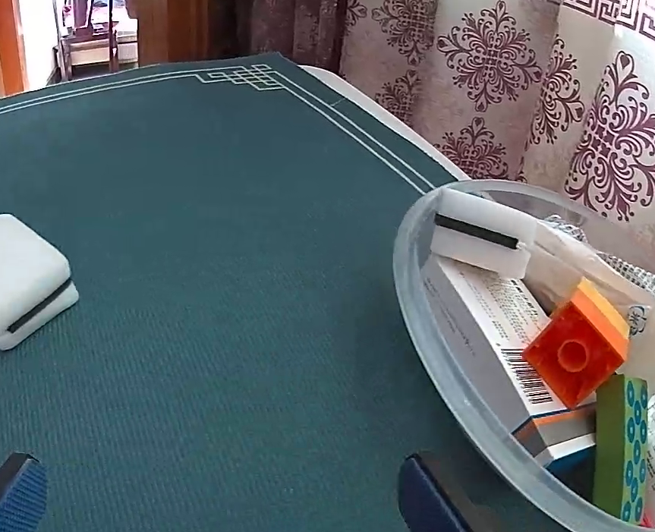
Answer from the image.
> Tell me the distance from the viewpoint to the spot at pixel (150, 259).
8.6 in
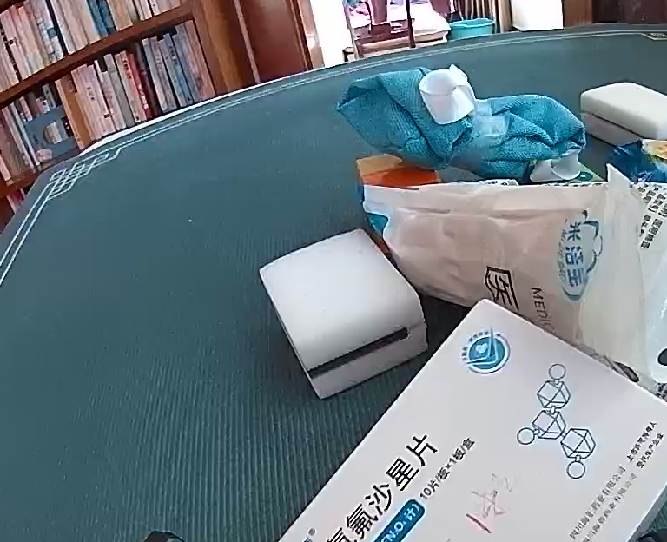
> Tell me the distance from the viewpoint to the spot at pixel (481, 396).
4.4 in
